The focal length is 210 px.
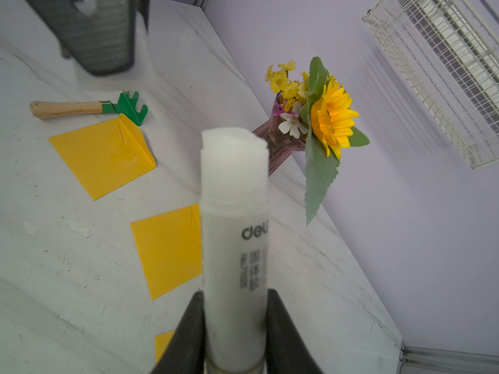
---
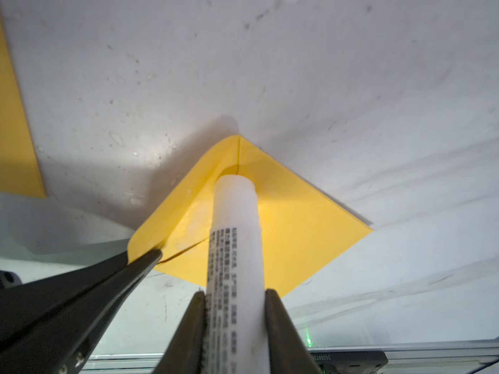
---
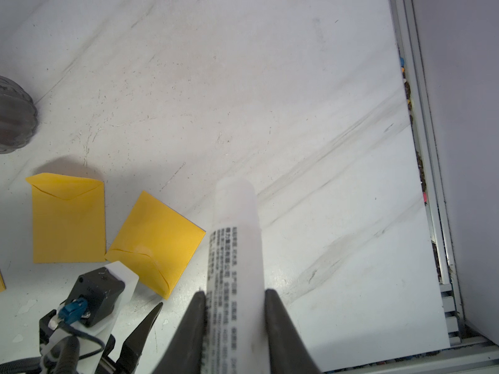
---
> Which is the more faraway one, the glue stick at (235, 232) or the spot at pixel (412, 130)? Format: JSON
{"answer": "spot at pixel (412, 130)"}
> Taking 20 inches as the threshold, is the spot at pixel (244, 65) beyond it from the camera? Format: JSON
{"answer": false}
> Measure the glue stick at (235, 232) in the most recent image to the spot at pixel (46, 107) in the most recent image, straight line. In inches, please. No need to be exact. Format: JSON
{"answer_in": 15}
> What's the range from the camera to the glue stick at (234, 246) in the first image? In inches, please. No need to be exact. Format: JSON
{"answer_in": 3}
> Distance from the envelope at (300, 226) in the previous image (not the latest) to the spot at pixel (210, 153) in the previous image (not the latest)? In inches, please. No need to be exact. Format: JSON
{"answer_in": 3}
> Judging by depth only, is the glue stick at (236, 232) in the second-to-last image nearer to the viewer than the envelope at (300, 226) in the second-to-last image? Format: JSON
{"answer": true}
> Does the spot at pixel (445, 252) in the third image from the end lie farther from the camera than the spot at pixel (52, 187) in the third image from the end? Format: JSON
{"answer": true}
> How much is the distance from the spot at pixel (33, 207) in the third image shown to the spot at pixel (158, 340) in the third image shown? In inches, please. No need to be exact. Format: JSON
{"answer_in": 10}
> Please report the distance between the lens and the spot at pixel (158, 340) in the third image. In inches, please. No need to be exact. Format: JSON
{"answer_in": 12}
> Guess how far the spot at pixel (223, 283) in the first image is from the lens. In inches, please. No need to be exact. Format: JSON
{"answer_in": 3}
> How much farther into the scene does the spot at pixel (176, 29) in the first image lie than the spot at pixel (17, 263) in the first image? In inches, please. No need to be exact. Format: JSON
{"answer_in": 13}
